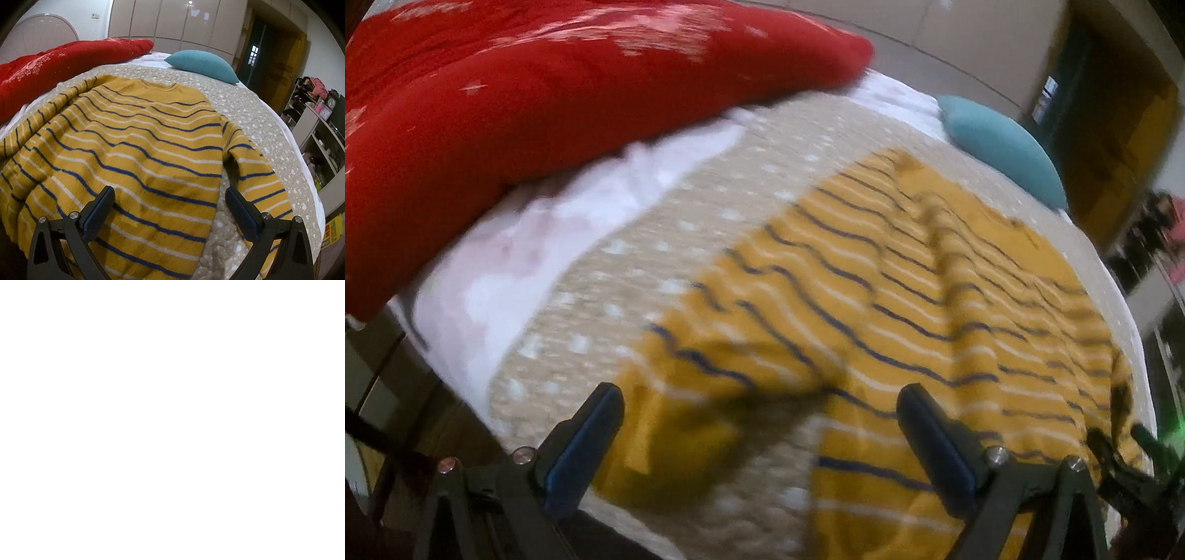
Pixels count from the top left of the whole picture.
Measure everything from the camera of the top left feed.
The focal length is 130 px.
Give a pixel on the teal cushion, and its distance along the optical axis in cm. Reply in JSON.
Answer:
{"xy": [202, 64], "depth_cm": 59.2}

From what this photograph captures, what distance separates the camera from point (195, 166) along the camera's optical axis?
173 millimetres

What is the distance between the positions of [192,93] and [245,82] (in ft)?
10.226

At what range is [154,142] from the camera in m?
0.196

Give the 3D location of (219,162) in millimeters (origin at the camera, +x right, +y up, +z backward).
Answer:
(66, -20, -171)

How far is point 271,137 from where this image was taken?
29.1 cm

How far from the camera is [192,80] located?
19.53 inches

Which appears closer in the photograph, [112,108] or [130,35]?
[112,108]

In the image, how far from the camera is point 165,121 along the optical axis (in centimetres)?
24.0

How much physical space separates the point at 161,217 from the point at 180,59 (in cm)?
72.8

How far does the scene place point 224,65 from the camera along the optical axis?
605 mm

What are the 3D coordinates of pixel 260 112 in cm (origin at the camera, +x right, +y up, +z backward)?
(33.8, 13.1, -40.8)

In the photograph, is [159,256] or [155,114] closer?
[159,256]

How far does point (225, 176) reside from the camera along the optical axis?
0.594 ft

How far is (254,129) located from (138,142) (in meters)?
0.302

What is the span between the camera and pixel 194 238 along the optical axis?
10.8 cm

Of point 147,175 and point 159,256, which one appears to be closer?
point 159,256

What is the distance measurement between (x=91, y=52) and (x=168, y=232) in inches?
29.90
